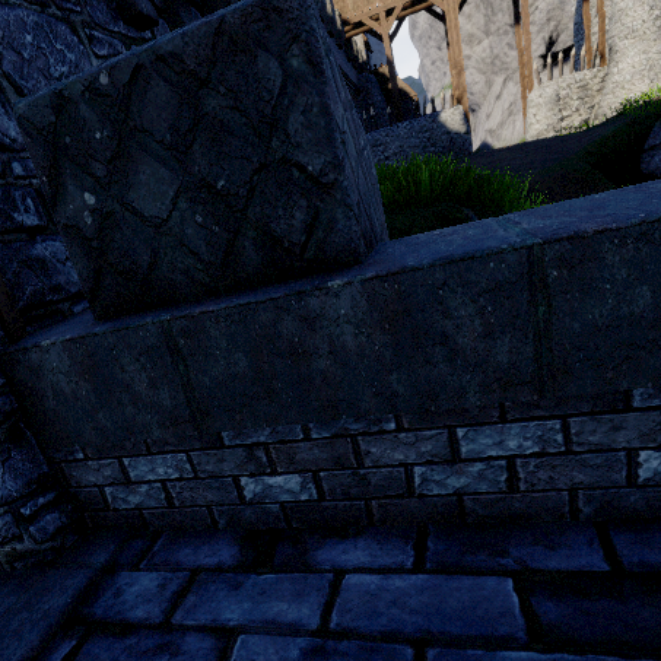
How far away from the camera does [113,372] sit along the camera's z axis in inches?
77.0

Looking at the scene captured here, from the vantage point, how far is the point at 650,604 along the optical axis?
1402 mm

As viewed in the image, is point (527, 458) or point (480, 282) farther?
point (527, 458)

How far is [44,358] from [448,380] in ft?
5.71

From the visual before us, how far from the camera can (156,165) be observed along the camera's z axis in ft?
6.37

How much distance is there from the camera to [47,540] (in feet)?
6.84

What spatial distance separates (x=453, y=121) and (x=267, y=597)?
1359 inches

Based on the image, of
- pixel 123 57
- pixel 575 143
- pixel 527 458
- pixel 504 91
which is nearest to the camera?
pixel 527 458

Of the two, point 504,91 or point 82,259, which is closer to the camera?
point 82,259

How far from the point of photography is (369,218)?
2329 mm

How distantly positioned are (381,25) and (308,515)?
119ft

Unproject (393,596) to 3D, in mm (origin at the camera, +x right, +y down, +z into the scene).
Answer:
(215, 928, 1570)

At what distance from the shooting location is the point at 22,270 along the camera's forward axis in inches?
100

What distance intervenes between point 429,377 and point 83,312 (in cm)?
219

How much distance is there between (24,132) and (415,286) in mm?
1803

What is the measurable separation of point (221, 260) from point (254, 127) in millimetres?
531

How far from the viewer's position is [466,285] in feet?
5.19

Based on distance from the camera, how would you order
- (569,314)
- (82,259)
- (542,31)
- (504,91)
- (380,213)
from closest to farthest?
1. (569,314)
2. (82,259)
3. (380,213)
4. (542,31)
5. (504,91)

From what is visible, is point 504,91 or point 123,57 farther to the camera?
point 504,91

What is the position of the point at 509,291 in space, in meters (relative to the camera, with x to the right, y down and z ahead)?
(0.56, -0.12, 1.56)

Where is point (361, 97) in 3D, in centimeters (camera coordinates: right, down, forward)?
(227, -1895, 4071)

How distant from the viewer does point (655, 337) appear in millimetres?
1528

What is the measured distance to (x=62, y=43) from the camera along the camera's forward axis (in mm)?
3244
